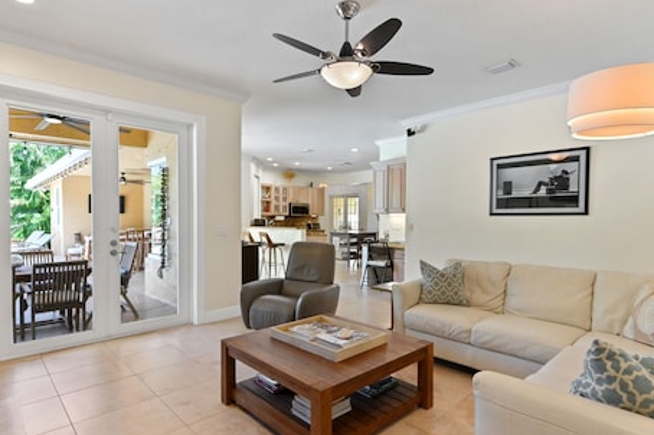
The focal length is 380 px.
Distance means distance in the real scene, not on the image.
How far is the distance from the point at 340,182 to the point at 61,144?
9.29m

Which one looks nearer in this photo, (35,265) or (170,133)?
(35,265)

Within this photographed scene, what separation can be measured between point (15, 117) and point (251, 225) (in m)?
6.89

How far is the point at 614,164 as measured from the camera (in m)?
3.95

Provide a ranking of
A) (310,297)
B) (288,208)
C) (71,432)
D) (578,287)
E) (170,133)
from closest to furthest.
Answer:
(71,432), (578,287), (310,297), (170,133), (288,208)

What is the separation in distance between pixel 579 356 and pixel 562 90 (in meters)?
3.22

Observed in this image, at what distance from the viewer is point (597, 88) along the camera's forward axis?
2043 mm

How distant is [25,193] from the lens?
3333 millimetres

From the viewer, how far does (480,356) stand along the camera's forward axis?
2843 mm

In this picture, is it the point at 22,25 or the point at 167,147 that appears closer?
the point at 22,25

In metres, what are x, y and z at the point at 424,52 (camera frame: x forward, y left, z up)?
(3.45, -0.87, 1.47)

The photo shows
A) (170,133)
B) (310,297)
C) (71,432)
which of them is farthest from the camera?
(170,133)

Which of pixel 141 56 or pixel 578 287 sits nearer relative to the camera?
pixel 578 287

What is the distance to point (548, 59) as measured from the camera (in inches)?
142

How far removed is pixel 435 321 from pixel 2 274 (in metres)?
3.66

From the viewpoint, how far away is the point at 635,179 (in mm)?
3826

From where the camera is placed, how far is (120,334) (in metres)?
3.75

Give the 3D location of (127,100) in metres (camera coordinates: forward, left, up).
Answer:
(3.73, 1.98, 1.15)

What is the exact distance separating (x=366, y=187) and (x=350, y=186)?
56cm

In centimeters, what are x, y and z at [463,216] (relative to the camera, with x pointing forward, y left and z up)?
(510, -183, 0)

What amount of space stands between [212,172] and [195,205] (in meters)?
0.43

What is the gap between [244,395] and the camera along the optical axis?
2376 mm

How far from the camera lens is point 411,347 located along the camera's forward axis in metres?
2.36
